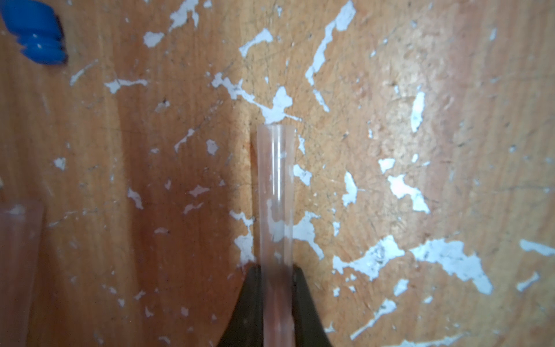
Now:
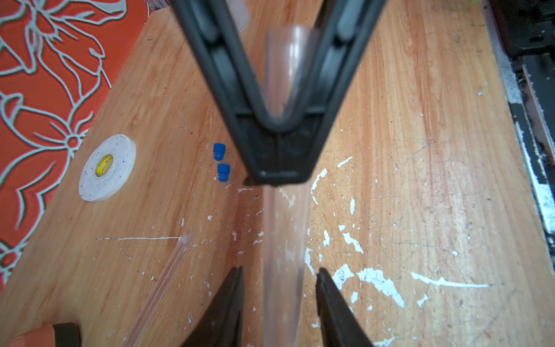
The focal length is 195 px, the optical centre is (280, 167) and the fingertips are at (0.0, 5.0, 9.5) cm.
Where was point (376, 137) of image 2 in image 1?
out of view
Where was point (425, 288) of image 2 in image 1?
[539, 264]
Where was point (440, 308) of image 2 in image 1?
[552, 290]
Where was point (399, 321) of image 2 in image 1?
[476, 314]
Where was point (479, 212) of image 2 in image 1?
out of view
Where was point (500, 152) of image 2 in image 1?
out of view
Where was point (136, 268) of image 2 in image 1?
out of view
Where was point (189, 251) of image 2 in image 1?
[45, 237]
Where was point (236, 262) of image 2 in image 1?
[156, 249]
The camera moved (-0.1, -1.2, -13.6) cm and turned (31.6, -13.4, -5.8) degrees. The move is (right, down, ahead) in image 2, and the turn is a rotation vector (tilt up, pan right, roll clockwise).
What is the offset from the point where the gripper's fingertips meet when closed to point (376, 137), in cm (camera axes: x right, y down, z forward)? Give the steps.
Same point in image 1: out of view, so can't triangulate
Depth by eye ≈ 21.6 cm
Right of the camera = (x - centre x) × depth / focal length = (376 - 280) × 21.6 / 195 = 10.6 cm
Down from the camera = (y - centre y) × depth / focal length = (137 - 167) × 21.6 / 195 = -3.3 cm
From the fingertips = (right, down, depth) - fingertips = (10.6, -3.3, 21.6) - (0.0, 5.0, 9.5) = (10.6, -8.3, 12.1) cm
Between the fingers? no
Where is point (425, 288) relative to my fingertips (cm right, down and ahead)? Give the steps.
Same point in image 1: (539, 264)
Lens distortion: small
With the camera's turn undone = (539, 264) rotated by (-31.6, 13.4, 5.8) degrees = (1390, 955)
Parallax in x = 1390 - 425 = 965 px
Pixels from centre = 1390 - 280 = 1110 px
Depth = (focal length × move right - pixels from centre × move ahead) / parallax = (195 × (-0.1) - 1110 × (-13.6)) / 965 = (-19.5 - (-15096)) / 965 = 15076.5 / 965 = 15.6 cm
Right of the camera ≈ 11.6 cm
Down from the camera ≈ 9.1 cm
From the fingertips = (right, down, depth) - fingertips = (11.6, 9.1, 15.6) - (0.0, 5.0, 9.5) = (11.6, 4.1, 6.1) cm
Between the fingers? no
